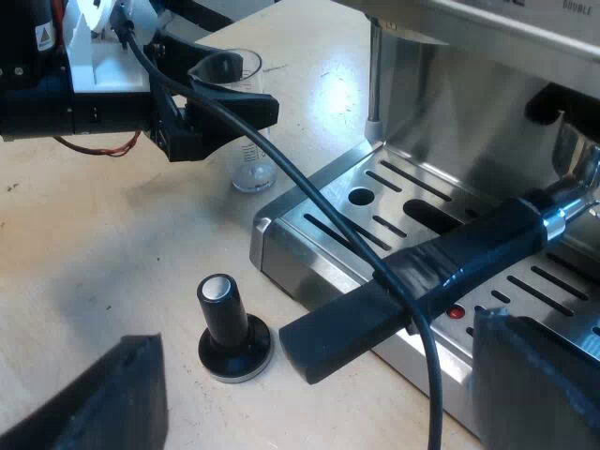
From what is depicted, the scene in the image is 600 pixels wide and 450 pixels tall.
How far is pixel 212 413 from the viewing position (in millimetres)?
366

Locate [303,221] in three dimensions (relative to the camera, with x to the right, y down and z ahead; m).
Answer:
(-0.004, -0.010, 0.399)

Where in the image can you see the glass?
(251, 164)

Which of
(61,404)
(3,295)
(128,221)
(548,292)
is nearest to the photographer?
(61,404)

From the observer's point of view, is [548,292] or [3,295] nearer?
[548,292]

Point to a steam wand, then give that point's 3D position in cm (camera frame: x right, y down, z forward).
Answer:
(374,75), at (4.5, -10.9, 39.1)

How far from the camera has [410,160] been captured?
434 millimetres

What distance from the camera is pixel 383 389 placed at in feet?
1.203

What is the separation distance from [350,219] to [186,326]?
0.465 feet

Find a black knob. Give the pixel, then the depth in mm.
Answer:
(228, 328), 360 mm

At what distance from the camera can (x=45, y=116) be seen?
1.215 feet

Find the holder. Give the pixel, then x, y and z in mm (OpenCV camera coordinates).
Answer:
(450, 267), at (55, 12, 223)

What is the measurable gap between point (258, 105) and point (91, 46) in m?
0.116

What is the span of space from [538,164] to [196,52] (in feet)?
0.895

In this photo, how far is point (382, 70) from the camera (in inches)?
15.31

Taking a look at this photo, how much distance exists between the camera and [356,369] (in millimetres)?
378

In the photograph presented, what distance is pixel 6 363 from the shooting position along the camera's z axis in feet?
1.342

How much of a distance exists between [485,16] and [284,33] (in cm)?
55.8

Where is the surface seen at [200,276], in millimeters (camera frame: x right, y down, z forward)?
(-85, 32, 449)

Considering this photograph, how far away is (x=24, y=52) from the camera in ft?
1.112

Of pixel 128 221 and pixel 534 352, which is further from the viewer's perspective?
pixel 128 221
